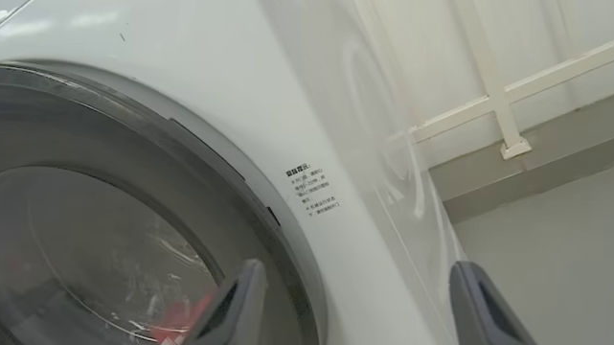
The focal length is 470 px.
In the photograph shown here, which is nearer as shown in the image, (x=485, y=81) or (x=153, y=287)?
(x=153, y=287)

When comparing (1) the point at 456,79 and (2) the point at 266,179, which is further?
(1) the point at 456,79

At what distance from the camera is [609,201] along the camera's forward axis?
0.99 m

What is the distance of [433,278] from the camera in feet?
1.72

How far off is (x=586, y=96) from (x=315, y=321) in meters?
1.25

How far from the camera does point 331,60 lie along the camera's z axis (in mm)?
484

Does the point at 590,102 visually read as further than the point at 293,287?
Yes

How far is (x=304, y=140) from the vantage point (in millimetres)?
383

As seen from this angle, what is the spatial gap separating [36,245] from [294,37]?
0.42m

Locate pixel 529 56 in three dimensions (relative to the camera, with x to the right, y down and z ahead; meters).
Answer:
(0.601, -0.316, 1.279)

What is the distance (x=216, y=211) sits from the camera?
1.231 feet

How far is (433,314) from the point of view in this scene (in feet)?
1.48

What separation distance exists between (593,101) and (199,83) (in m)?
1.30

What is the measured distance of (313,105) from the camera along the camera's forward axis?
1.233 ft

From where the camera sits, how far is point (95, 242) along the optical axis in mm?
590

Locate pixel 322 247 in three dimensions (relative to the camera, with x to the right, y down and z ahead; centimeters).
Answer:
(1.3, 6.7, 41.6)

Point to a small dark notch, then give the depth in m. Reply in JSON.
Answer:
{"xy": [271, 218], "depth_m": 0.377}

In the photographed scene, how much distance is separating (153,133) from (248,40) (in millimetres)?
97
